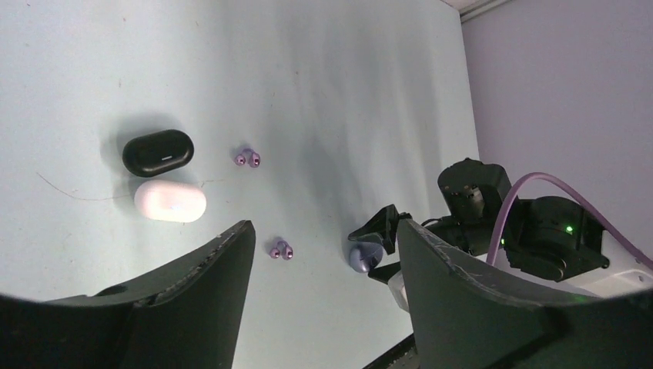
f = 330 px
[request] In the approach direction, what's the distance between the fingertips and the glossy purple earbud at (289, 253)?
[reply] ~125 mm
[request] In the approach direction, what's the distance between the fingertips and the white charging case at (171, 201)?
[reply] ~113 mm
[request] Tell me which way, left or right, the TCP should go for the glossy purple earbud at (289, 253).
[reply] left
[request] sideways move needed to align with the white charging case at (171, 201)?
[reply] 151 mm left
